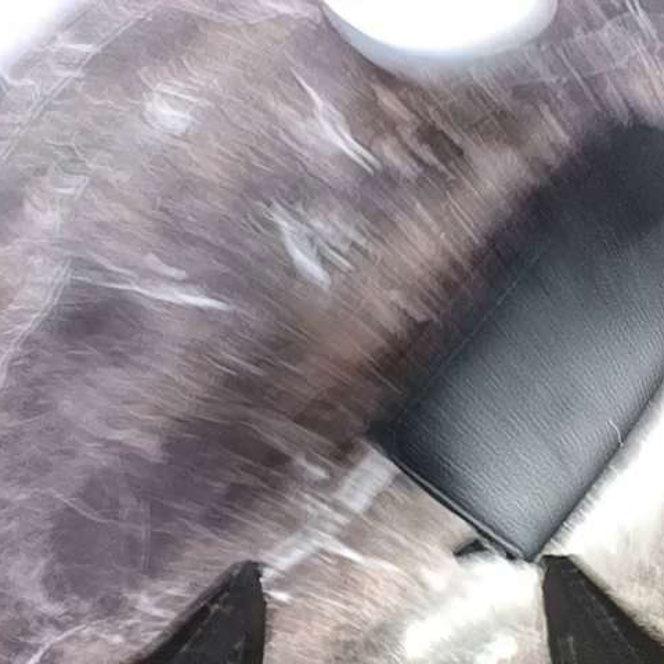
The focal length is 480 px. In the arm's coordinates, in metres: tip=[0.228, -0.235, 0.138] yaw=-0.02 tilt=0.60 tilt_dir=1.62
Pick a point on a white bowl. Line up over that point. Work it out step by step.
White bowl: at (435, 17)
Spot straight below the gripper: (417, 494)
Gap right in the picture: about 0.016 m
Gap up in the picture: about 0.216 m
Picture right, in the arm's axes = (cos(yaw), sin(yaw)) = (cos(-0.02), sin(-0.02)) = (1.000, -0.020)
Picture up, in the arm's axes = (-sin(yaw), cos(yaw)) = (0.020, 1.000)
Move = gap right * picture right + gap up * picture up = 0.016 * (1.000, -0.020) + 0.216 * (0.020, 1.000) = (0.020, 0.216) m
Goal = tip + move = (0.228, -0.235) + (0.020, 0.216) = (0.248, -0.019) m
Distance to move = sqrt(0.020^2 + 0.216^2) = 0.217 m
Lined up already (within 0.02 m)? 0.217 >= 0.02, so no
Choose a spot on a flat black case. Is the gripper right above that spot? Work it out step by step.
Flat black case: at (573, 332)
Spot straight below the gripper: (417, 494)
Gap right in the picture: about 0.072 m
Gap up in the picture: about 0.071 m
Picture right, in the arm's axes = (cos(yaw), sin(yaw)) = (cos(-0.02), sin(-0.02)) = (1.000, -0.020)
Picture up, in the arm's axes = (-sin(yaw), cos(yaw)) = (0.020, 1.000)
Move = gap right * picture right + gap up * picture up = 0.072 * (1.000, -0.020) + 0.071 * (0.020, 1.000) = (0.073, 0.070) m
Goal = tip + move = (0.228, -0.235) + (0.073, 0.070) = (0.301, -0.165) m
Distance to move = sqrt(0.073^2 + 0.070^2) = 0.101 m
Lined up (within 0.02 m)? 0.101 >= 0.02, so no
